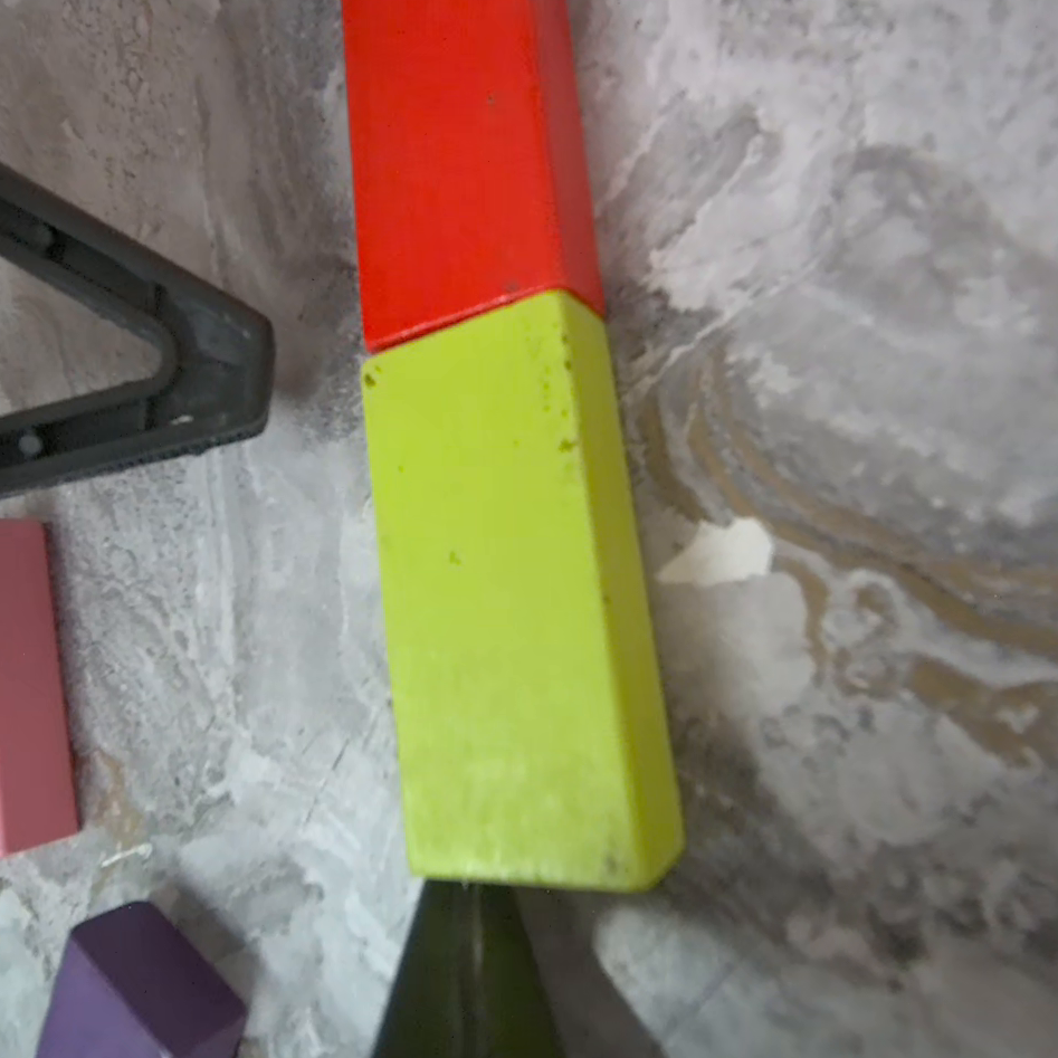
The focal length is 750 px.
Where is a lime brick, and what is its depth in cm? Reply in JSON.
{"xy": [531, 727], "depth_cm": 8.2}
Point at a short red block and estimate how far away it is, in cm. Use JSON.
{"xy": [457, 29], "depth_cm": 9.5}
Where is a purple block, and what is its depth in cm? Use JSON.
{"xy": [144, 1026], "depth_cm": 11.0}
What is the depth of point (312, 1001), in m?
0.112
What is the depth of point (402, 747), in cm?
9.0
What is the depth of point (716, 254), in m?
0.091
